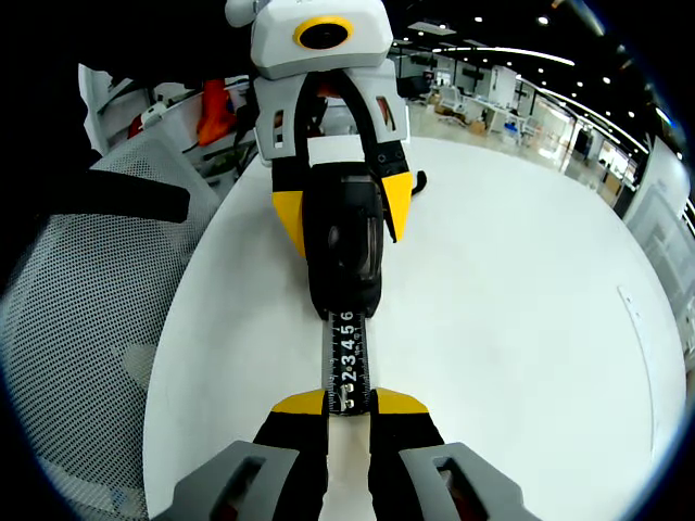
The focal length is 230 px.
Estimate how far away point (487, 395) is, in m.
0.12
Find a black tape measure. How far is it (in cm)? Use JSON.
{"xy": [349, 379], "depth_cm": 11.4}
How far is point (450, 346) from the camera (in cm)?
14.6
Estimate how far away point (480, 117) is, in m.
3.02
